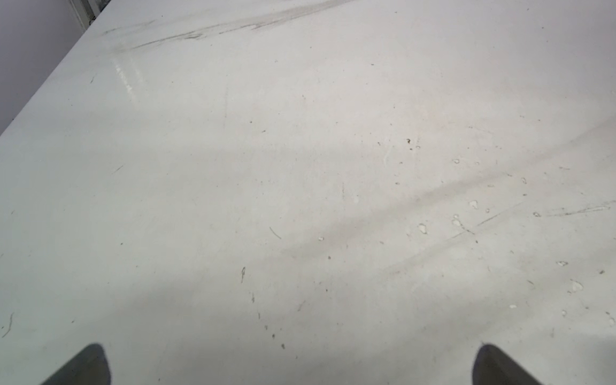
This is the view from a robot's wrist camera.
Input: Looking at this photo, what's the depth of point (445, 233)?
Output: 19.5 cm
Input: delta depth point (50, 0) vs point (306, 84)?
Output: 7.0 cm
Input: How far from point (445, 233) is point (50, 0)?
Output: 42.1 cm
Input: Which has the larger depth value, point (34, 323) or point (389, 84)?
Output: point (389, 84)
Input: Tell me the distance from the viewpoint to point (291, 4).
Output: 35.1 cm
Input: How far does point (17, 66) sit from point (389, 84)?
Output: 32.2 cm
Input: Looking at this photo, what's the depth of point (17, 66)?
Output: 30.1 cm
